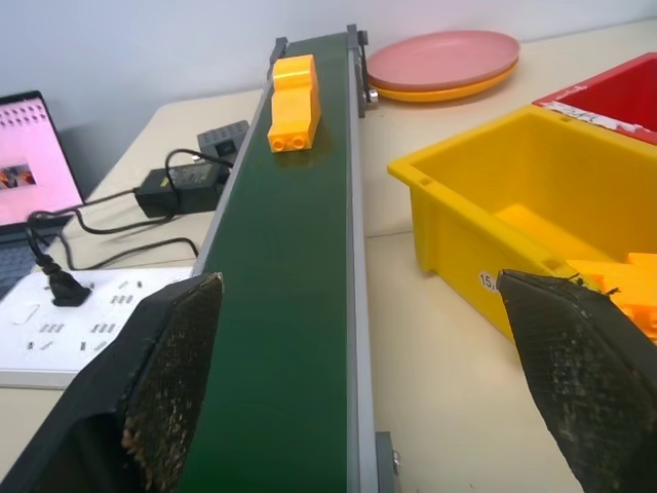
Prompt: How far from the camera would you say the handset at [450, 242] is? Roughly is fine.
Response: can't see any handset

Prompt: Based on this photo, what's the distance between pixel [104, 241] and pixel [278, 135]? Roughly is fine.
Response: 0.23 meters

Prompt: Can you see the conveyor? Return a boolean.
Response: true

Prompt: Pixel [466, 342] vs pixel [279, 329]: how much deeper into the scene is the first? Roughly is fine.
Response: 0.06 meters

